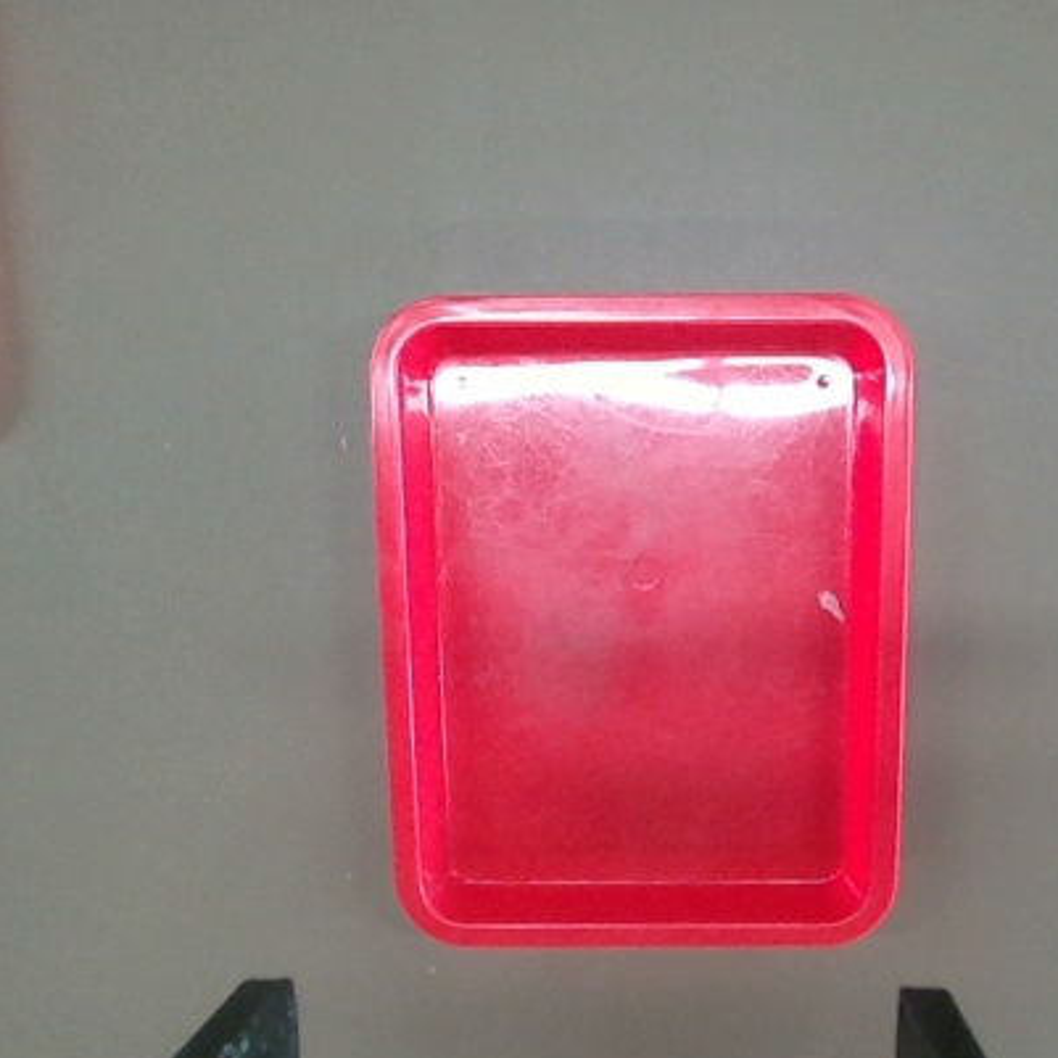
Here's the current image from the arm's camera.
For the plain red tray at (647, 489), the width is 265mm.
